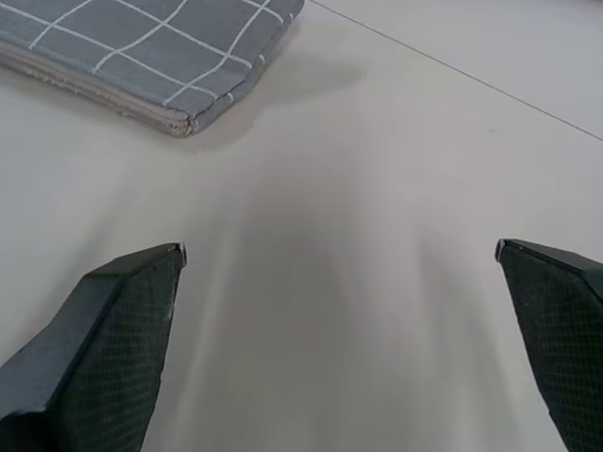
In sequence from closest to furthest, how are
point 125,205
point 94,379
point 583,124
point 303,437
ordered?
point 94,379
point 303,437
point 125,205
point 583,124

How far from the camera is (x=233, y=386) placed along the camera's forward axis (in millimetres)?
124

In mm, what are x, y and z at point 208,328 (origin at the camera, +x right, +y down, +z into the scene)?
(-27, 30, 135)

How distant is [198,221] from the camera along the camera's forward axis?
0.167 metres

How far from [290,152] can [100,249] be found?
3.38 inches

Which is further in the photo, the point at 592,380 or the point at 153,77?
the point at 153,77

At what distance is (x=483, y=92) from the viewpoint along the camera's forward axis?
25.0 centimetres

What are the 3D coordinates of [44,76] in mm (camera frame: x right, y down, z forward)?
(-118, -69, 214)

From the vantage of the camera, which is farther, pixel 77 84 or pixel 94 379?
pixel 77 84

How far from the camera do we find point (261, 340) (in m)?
0.134

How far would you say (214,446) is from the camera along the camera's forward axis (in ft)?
0.368

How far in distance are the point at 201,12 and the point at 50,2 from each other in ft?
0.241

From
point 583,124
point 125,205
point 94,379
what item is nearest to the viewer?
point 94,379

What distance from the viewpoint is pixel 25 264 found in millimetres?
147

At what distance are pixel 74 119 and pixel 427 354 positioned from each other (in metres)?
0.176

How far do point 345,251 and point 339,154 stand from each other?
0.057 metres

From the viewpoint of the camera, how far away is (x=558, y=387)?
7.6cm

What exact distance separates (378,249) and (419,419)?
60mm

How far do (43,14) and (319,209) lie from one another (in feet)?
0.555

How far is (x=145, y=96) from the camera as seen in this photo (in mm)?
196

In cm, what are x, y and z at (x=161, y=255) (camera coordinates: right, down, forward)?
(-2.7, 0.6, 9.1)

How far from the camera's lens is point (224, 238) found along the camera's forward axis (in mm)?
162

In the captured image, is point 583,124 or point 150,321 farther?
point 583,124
